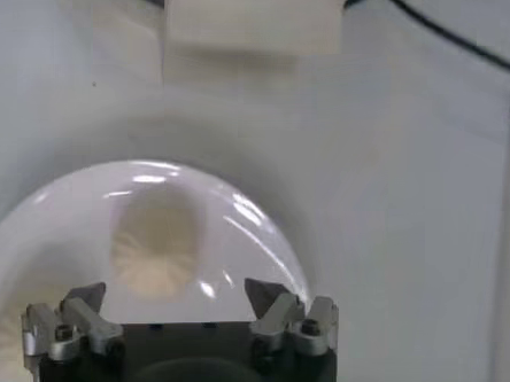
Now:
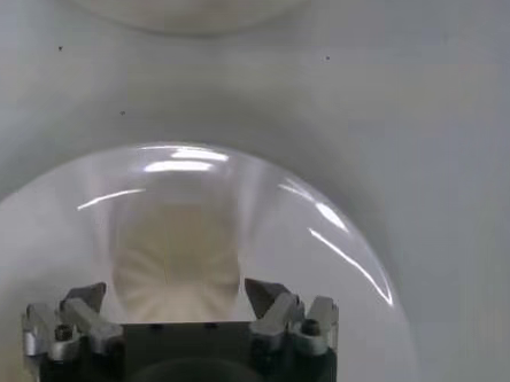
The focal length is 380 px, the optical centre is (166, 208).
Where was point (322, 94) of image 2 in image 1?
[274, 136]
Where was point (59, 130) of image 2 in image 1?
[76, 144]
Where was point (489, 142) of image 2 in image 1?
[396, 184]
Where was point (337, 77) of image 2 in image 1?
[286, 124]
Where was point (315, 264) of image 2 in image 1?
[253, 261]
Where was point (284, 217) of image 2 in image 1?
[233, 224]
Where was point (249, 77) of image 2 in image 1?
[221, 118]
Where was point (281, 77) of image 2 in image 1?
[245, 120]
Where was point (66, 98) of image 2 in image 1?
[83, 120]
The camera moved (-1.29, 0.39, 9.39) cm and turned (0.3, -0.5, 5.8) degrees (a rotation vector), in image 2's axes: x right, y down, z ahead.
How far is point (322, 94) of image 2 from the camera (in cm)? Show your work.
Same point in image 1: (274, 136)
Lens distortion: small
Corrected for the turn = (274, 136) rotated by (-0.3, 0.5, -5.8) degrees = (270, 127)
Shift in x = 270 - 322 = -52 px
Pixels from centre = 270 - 166 = 104 px
Depth = (focal length × move right - pixels from centre × move ahead) / shift = (380 × (-1.29) - 104 × 9.39) / (-52) = (-490.2 - 976.56) / (-52) = -1466.76 / (-52) = 28.2 cm
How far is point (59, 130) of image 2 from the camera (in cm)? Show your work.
Same point in image 1: (76, 144)
Lens distortion: small
Corrected for the turn = (76, 144) rotated by (-0.3, 0.5, -5.8) degrees = (74, 155)
Shift in y = 155 - 130 = 25 px
Pixels from centre = 155 - 208 = -53 px
Depth = (focal length × move down - pixels from centre × move ahead) / shift = (380 × 0.39 - (-53) × 9.39) / 25 = (148.2 - (-497.67)) / 25 = 645.87 / 25 = 25.8 cm
